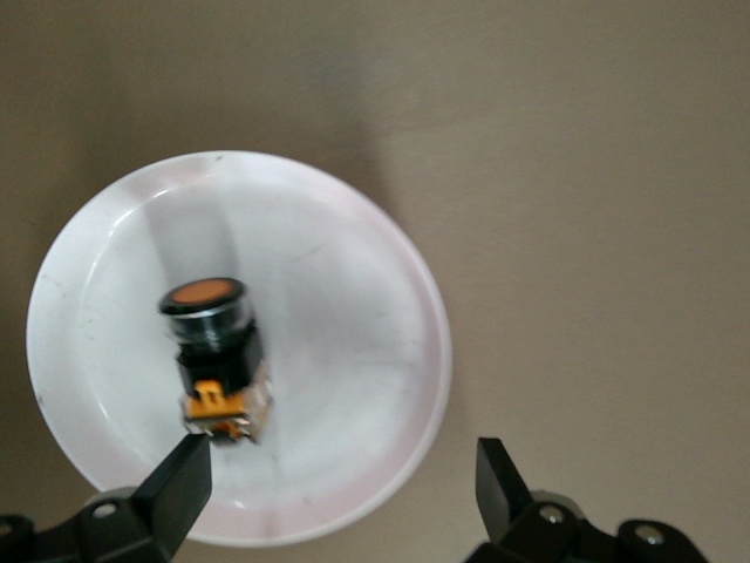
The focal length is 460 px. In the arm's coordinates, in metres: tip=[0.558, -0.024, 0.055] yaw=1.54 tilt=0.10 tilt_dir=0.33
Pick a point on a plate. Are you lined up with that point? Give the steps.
Plate: at (352, 352)
Going straight down, the gripper lands at: (350, 380)
Error right in the picture ~ 0.001 m
Error up in the picture ~ 0.014 m
Picture right, in the arm's axes = (cos(yaw), sin(yaw)) = (cos(1.54), sin(1.54)) = (0.031, 1.000)
Picture up, in the arm's axes = (-sin(yaw), cos(yaw)) = (-1.000, 0.031)
Move = error right * picture right + error up * picture up = 0.001 * (0.031, 1.000) + 0.014 * (-1.000, 0.031) = (-0.014, 0.001) m
Target = tip + move = (0.558, -0.024) + (-0.014, 0.001) = (0.544, -0.023) m
Length of the move = sqrt((-0.014)**2 + 0.001**2) = 0.014 m
Lined up (within 0.02 m)? 0.014 < 0.02, so yes
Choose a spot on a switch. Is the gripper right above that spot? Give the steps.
Switch: at (211, 352)
Going straight down, the gripper lands at: (350, 380)
Error right in the picture ~ -0.056 m
Error up in the picture ~ 0.027 m
Picture right, in the arm's axes = (cos(yaw), sin(yaw)) = (cos(1.54), sin(1.54)) = (0.031, 1.000)
Picture up, in the arm's axes = (-sin(yaw), cos(yaw)) = (-1.000, 0.031)
Move = error right * picture right + error up * picture up = -0.056 * (0.031, 1.000) + 0.027 * (-1.000, 0.031) = (-0.029, -0.055) m
Target = tip + move = (0.558, -0.024) + (-0.029, -0.055) = (0.529, -0.079) m
Length of the move = sqrt((-0.029)**2 + (-0.055)**2) = 0.062 m
Lined up (within 0.02 m)? 0.062 >= 0.02, so no
